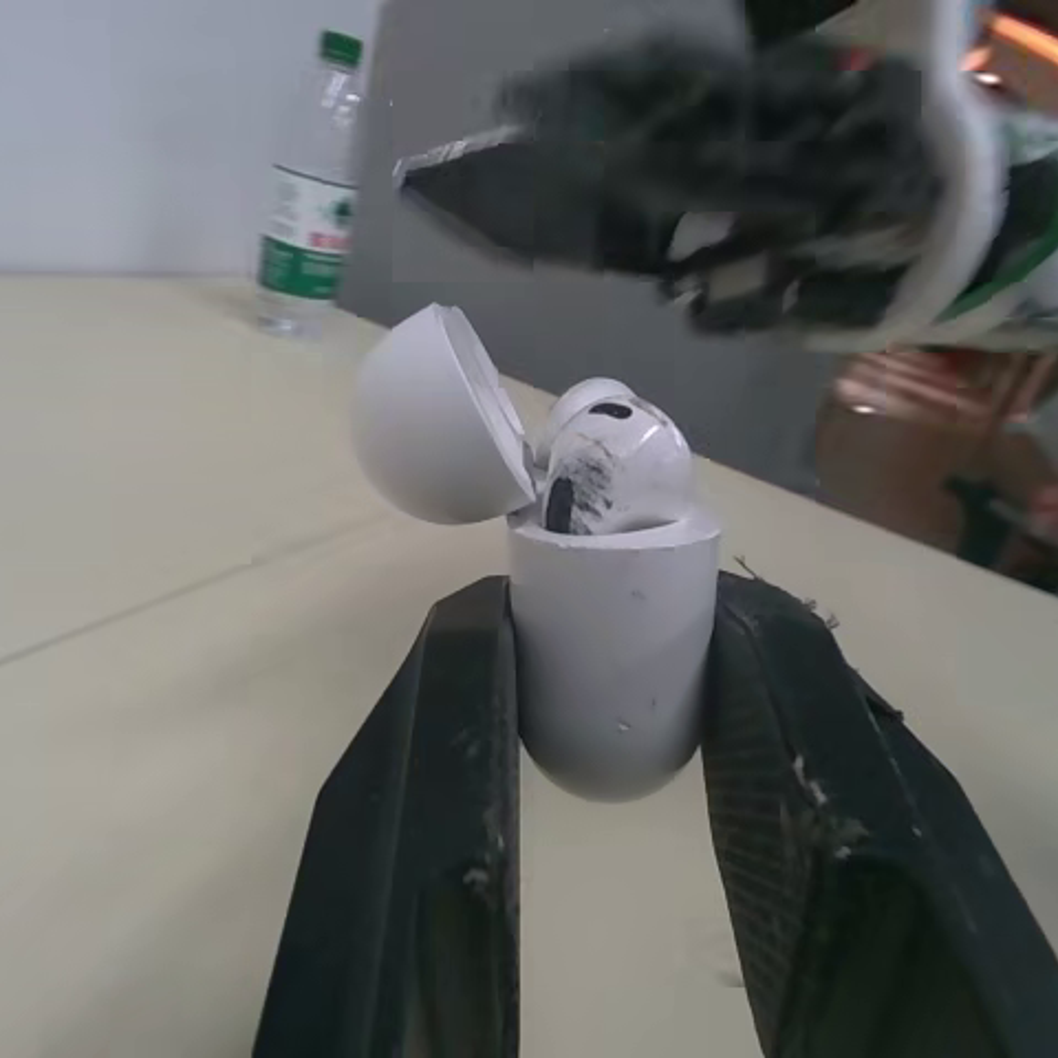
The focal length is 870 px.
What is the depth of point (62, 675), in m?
0.252
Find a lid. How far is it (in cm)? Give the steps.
Location: (437, 430)
Endpoints: (389, 336), (477, 521)
Span in the image = √((477 − 389)² + (521 − 336)²) = 205 px
Actual span ≈ 2.0 cm
Depth = focal length × actual span / span in the image = 870 × 2.0 / 205 = 8.5 cm
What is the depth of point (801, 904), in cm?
6.2
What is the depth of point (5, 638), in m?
0.260
